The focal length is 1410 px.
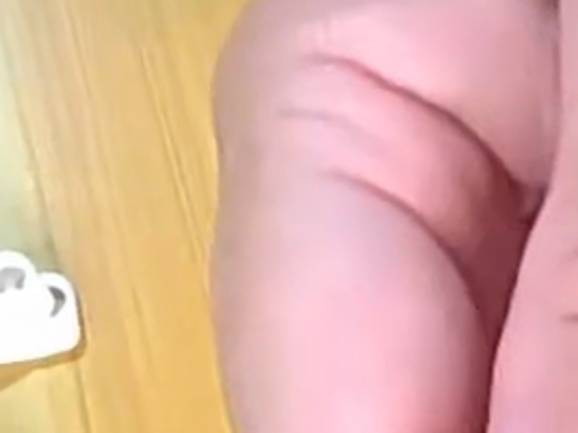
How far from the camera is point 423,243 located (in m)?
0.114

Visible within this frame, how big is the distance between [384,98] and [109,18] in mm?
116

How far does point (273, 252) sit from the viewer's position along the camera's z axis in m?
0.114

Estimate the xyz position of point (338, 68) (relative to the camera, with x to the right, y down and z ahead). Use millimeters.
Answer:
(4, -12, 119)

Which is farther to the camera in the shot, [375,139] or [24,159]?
[24,159]

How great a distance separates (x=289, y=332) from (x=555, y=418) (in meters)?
0.021

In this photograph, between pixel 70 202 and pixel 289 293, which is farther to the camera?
pixel 70 202

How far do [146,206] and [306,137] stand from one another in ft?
0.316

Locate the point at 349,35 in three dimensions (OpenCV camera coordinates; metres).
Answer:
(0.005, -0.015, 0.120)

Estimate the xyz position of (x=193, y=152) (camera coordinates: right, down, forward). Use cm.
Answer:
(-1.5, -1.0, 21.5)

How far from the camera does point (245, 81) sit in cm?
12.3

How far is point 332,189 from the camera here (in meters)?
0.115

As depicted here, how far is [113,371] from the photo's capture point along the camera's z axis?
201 millimetres

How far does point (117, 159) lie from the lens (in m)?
0.214

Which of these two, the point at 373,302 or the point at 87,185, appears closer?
the point at 373,302

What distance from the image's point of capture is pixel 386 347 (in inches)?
4.32

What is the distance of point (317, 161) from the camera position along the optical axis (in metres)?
0.116

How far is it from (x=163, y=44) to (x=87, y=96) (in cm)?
1.5

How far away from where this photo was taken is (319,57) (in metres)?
0.120

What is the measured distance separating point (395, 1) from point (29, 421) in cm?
10.1
